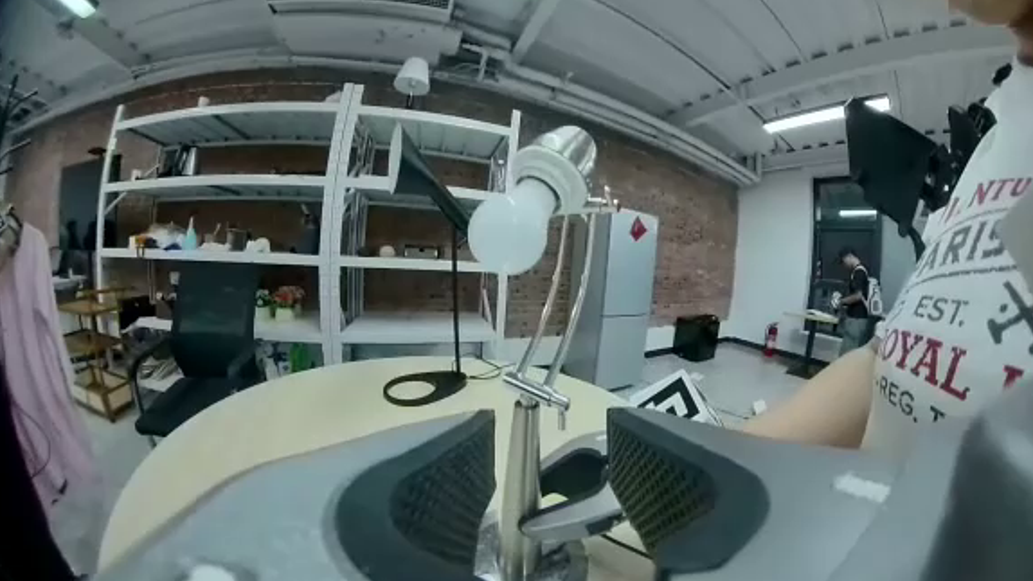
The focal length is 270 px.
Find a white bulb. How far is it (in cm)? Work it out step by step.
Position in the image: (512, 223)
Endpoints: (498, 270), (521, 183)
Size in pixels = √((521 - 498)² + (270 - 183)²) = 90 px
True size ≈ 5.5 cm
Distance = focal length · true size / size in pixels = 270 · 5.5 / 90 = 16.5 cm
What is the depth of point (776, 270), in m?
3.188
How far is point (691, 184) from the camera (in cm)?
313.3
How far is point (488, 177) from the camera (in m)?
2.106
